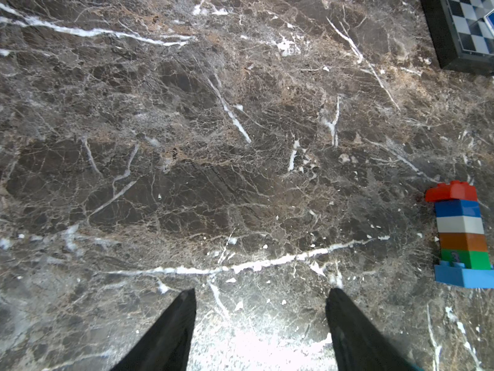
Is the blue brick at pixel 455,207 offset to the left relative to the end effector?
Answer: no
Toward which side edge of the image should the green brick at pixel 476,259 be moved to line up with the gripper?
Answer: left
